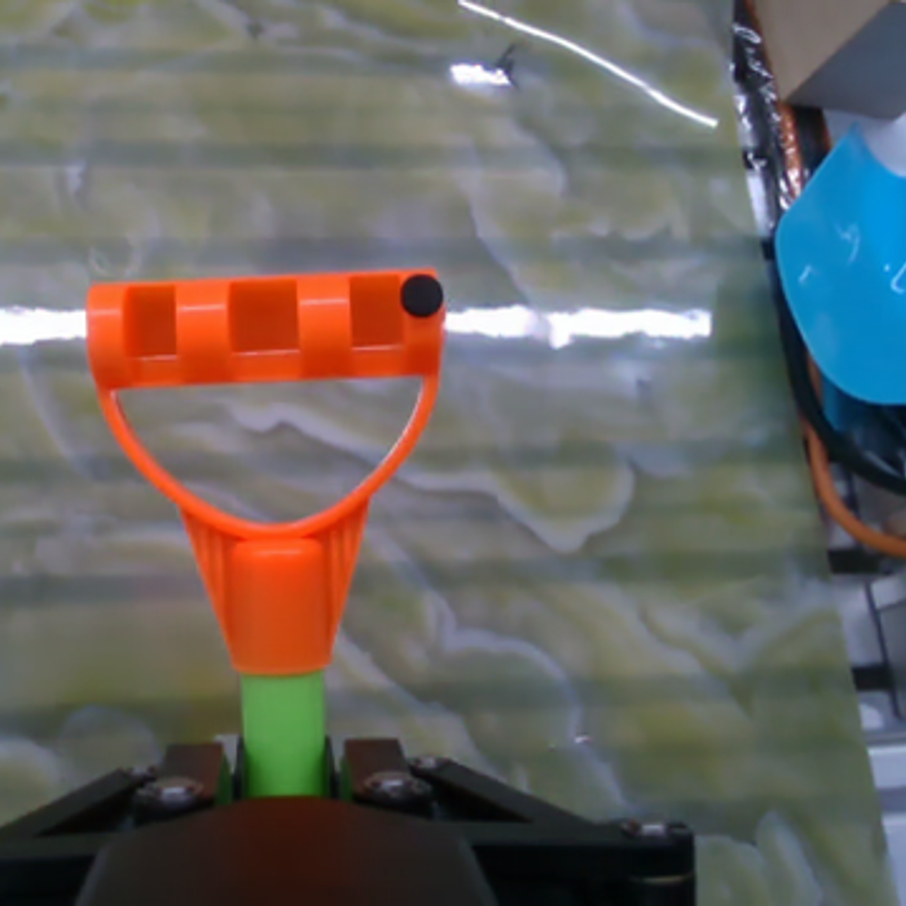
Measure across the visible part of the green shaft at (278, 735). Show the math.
Physical span ≈ 1.1 cm
Endpoints: (242, 736), (323, 734)
Span in the image = √((323 - 242)² + (736 - 734)²) = 81 px
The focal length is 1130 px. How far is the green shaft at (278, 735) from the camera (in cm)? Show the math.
Distance = focal length × physical span / span in the image = 1130 × 1.1 / 81 = 15.3 cm
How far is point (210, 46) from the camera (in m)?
0.431
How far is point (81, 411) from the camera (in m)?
0.377
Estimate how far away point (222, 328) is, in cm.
15.0
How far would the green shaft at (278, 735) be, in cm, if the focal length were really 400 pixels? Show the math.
Distance = focal length × physical span / span in the image = 400 × 1.1 / 81 = 5.4 cm
